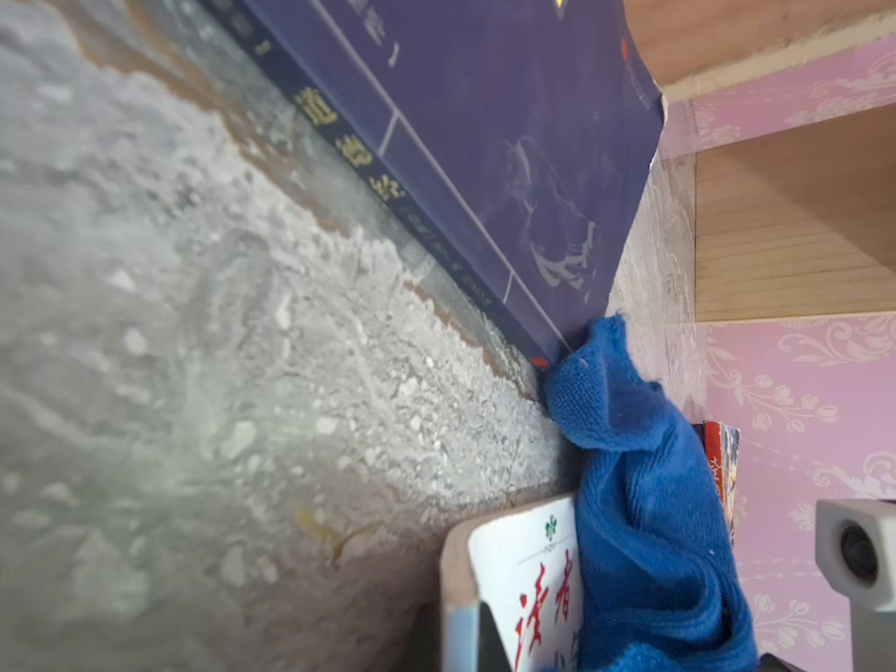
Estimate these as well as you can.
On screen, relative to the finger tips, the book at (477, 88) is higher.
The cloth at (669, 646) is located 93 millimetres from the end effector's fingertips.
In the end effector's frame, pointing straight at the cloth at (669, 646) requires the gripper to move down.
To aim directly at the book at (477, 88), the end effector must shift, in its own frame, up.
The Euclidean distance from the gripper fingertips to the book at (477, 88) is 110 millimetres.
